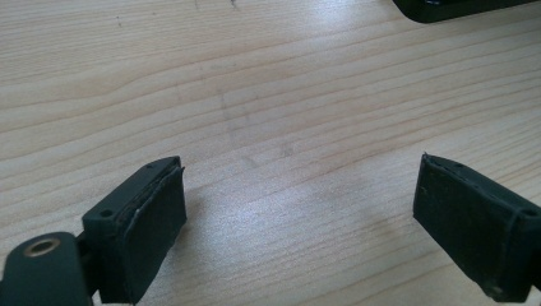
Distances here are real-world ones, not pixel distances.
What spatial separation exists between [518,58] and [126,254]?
21.0 centimetres

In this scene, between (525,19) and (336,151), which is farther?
(525,19)

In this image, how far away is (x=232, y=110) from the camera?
0.428ft

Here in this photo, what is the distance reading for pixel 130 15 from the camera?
0.501ft

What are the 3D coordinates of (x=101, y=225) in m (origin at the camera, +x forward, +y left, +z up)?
(0.058, 0.036, -0.015)

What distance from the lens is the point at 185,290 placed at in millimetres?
97

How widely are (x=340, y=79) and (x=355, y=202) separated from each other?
64 mm

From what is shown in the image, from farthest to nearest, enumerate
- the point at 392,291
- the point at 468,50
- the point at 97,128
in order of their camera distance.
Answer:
the point at 468,50
the point at 97,128
the point at 392,291

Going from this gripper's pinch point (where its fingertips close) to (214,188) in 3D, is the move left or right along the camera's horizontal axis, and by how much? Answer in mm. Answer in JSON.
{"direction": "left", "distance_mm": 32}

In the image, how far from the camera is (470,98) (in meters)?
0.141

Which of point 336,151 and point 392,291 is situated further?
point 336,151

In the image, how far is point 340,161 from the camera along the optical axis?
12.2 centimetres

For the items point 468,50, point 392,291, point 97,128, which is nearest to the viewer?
point 392,291

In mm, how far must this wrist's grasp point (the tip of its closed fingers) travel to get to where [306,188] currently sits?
9

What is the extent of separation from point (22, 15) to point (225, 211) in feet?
0.509

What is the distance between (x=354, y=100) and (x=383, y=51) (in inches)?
1.55

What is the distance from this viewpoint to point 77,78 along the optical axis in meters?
0.133

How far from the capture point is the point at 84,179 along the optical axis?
0.113 m

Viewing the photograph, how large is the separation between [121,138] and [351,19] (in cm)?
13.9

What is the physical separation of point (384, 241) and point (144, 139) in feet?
0.357

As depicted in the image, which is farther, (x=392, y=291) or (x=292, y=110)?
(x=292, y=110)

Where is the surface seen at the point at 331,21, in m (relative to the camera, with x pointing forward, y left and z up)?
(0.160, -0.035, 0.077)

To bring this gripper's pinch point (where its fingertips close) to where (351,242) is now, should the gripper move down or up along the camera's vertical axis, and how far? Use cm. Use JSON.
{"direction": "down", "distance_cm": 2.7}

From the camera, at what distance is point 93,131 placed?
122 mm

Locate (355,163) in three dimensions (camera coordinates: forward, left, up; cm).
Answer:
(12.2, -3.7, -0.5)

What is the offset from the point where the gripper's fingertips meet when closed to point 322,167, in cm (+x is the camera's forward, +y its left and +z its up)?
(0.7, -1.3, 0.1)

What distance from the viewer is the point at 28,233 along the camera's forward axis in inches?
4.04
